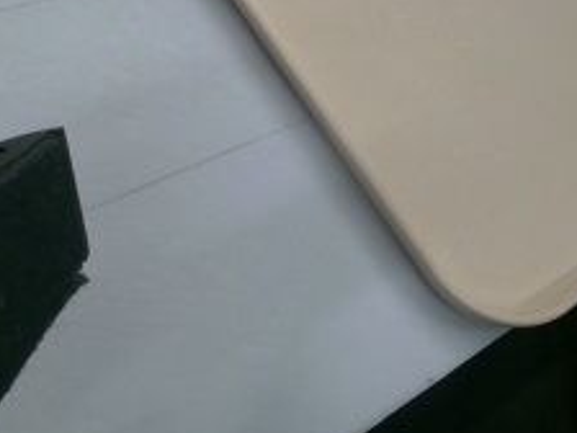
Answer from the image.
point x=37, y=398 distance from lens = 0.16 meters.
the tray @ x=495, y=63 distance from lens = 0.25 meters.
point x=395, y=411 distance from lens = 0.18 meters.
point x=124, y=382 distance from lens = 0.17 meters.
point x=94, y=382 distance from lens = 0.17 meters.
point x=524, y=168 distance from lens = 0.23 meters.
